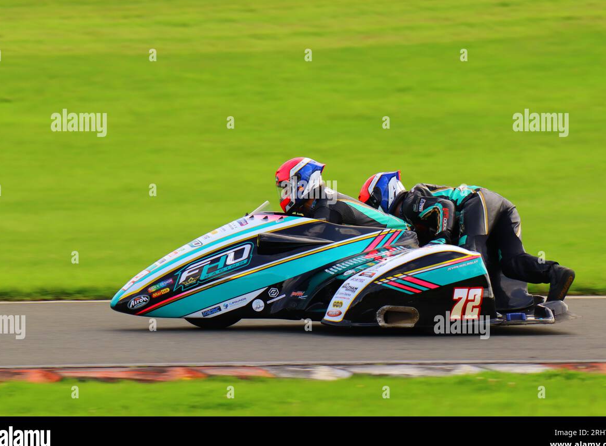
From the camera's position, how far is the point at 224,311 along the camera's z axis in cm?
1711

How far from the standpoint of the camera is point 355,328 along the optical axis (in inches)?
705

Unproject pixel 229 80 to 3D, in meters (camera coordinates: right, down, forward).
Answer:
(-1.78, -3.45, 47.71)

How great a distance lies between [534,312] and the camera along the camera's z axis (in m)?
17.5

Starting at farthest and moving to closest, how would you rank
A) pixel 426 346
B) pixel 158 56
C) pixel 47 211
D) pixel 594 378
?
pixel 158 56 → pixel 47 211 → pixel 426 346 → pixel 594 378

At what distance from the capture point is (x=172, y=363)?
45.6 feet

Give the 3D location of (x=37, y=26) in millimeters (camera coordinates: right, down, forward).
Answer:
(-7499, -5548, 55563)

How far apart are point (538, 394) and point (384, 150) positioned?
2807cm

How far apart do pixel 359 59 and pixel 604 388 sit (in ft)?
127

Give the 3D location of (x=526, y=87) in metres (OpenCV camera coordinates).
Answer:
(5.40, -3.25, 47.44)

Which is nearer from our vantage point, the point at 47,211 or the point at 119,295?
the point at 119,295

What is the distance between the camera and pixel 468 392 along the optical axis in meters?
12.3

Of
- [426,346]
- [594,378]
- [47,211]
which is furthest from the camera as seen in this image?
[47,211]

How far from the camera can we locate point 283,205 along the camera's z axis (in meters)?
18.0

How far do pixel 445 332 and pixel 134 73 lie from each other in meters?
33.1

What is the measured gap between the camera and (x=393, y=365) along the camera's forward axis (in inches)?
541

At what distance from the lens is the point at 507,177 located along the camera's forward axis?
125 ft

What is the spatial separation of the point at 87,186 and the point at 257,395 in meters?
24.5

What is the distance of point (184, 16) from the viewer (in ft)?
187

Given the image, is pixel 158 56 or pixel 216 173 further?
pixel 158 56

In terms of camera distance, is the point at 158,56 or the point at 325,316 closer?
the point at 325,316

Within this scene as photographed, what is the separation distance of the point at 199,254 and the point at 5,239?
13.5 m

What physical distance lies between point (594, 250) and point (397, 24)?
28308mm
